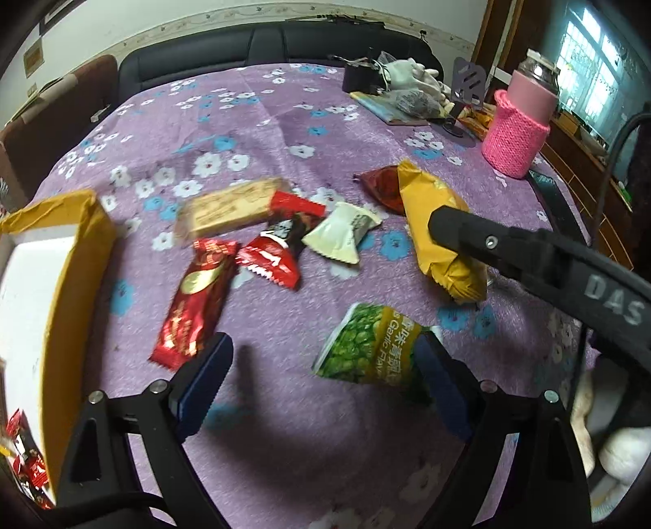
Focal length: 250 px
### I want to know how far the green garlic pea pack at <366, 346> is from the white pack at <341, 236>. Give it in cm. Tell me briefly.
roughly 6.9 cm

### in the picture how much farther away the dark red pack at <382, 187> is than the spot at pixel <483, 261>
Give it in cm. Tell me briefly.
Around 7.2 cm, I think.

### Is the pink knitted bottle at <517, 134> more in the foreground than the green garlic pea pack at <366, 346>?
No

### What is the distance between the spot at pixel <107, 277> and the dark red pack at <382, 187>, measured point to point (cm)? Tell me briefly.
The distance is about 21.0 cm.

